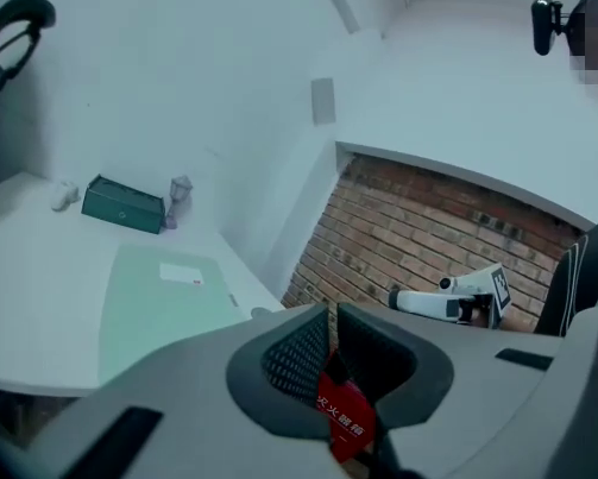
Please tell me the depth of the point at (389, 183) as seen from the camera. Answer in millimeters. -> 743 millimeters
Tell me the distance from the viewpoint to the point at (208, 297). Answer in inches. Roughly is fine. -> 15 inches
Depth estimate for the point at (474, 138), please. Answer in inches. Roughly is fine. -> 16 inches
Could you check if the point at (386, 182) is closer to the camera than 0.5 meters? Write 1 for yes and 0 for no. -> 0
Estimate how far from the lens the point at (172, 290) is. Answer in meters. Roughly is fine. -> 0.35 meters
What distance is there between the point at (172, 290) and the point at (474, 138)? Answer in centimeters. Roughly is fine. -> 102 centimeters
